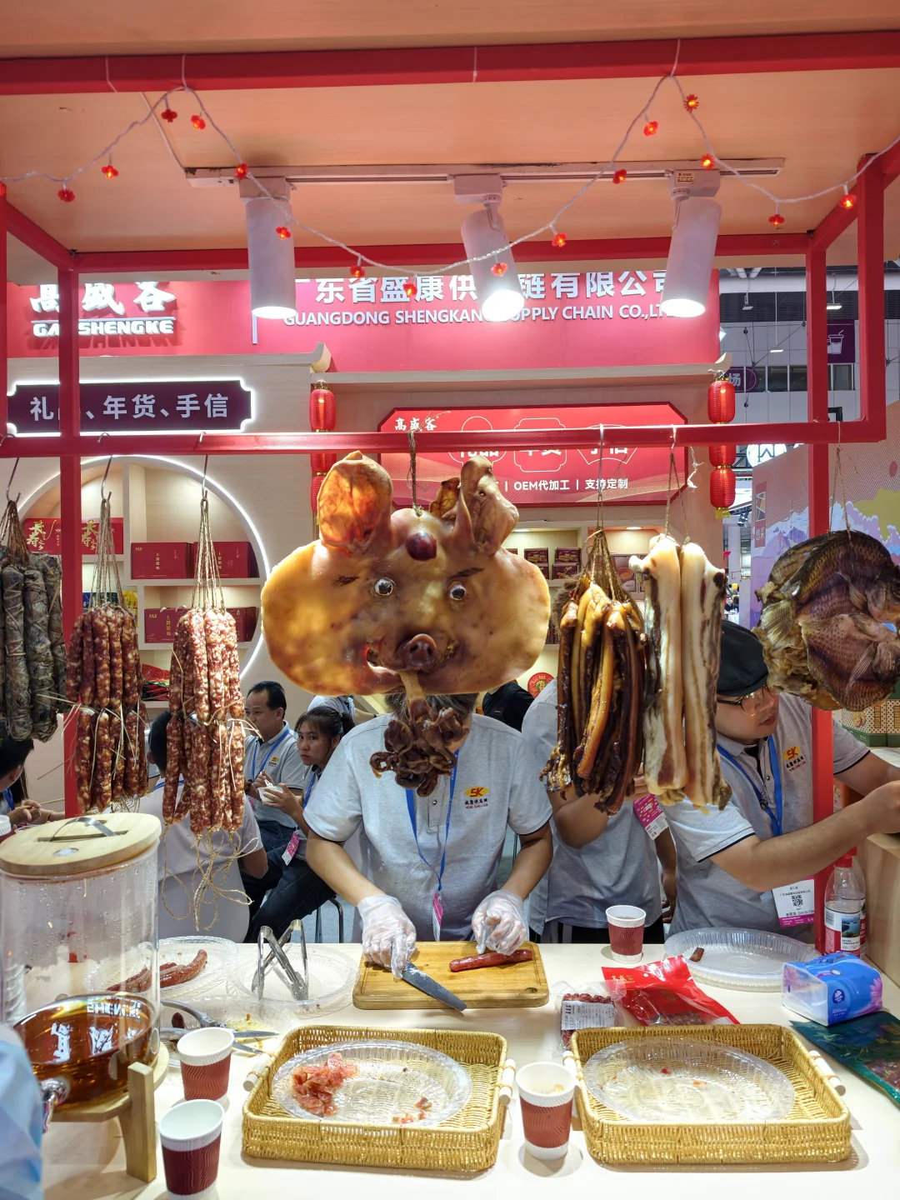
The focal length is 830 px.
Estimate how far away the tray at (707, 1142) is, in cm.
119.7
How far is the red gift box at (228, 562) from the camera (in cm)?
488.0
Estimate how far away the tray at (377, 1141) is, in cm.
121.0
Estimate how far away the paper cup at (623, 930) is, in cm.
168.5
